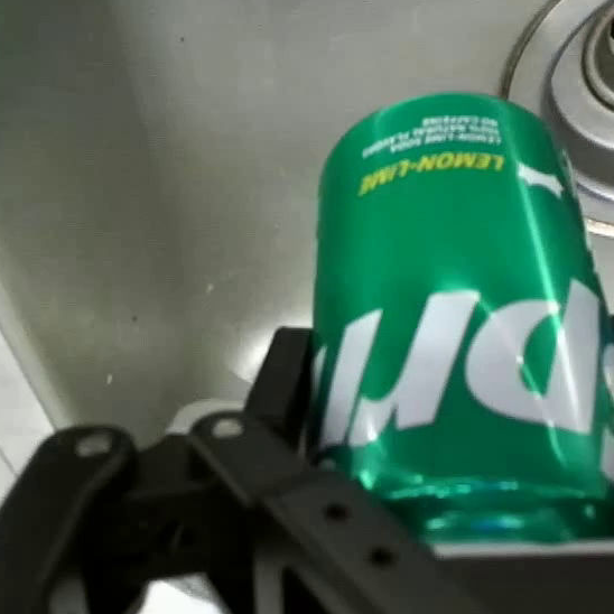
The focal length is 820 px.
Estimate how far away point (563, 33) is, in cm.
26.1
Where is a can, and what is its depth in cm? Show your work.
Pixel: (461, 249)
Opposite edges: (313, 374), (603, 299)
Size in the image = √((603 - 313)² + (374 - 299)²) = 300 px
True size ≈ 5.2 cm
Depth = focal length × true size / size in the image = 820 × 5.2 / 300 = 14.2 cm
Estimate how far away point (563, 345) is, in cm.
13.0
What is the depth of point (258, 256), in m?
0.32
